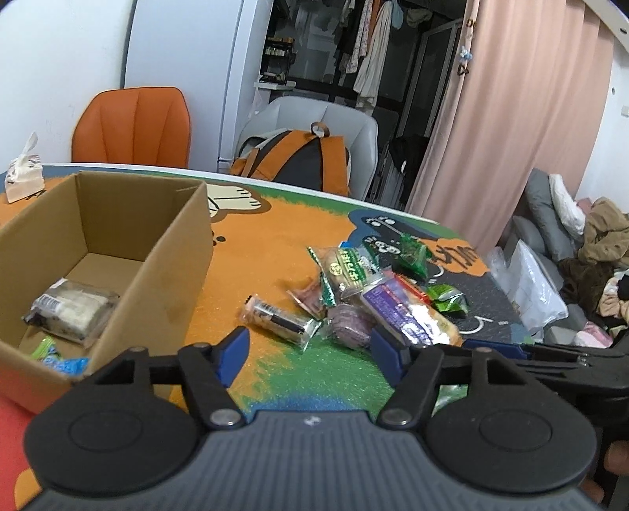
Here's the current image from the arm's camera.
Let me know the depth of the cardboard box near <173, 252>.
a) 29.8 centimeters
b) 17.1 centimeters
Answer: b
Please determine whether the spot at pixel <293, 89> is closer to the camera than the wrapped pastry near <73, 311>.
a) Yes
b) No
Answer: b
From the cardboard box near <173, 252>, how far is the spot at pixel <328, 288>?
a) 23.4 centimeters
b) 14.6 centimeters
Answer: b
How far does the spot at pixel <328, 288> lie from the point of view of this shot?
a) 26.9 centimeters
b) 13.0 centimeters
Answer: a
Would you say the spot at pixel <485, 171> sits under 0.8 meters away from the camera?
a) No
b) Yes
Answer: a
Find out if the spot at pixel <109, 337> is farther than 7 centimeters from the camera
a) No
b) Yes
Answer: b
